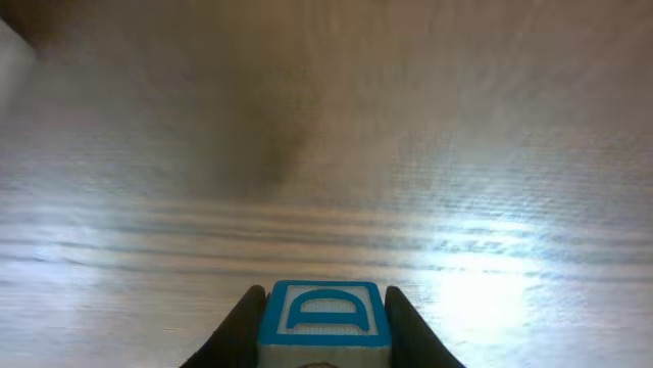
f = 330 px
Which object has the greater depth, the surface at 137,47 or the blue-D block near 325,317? surface at 137,47
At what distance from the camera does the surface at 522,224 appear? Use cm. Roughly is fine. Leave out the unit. 15
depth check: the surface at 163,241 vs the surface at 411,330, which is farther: surface at 163,241
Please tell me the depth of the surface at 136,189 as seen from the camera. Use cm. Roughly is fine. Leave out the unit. 14
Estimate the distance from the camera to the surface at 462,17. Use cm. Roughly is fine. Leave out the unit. 12
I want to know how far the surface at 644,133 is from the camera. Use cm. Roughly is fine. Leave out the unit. 13
